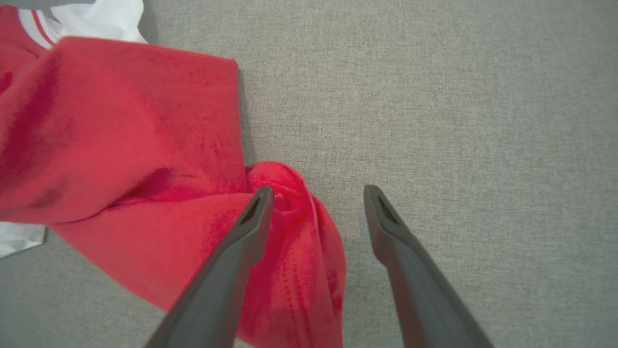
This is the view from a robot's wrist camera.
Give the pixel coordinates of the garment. (120, 135)
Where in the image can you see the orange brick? Orange brick not visible
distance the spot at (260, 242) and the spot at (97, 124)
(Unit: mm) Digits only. 84
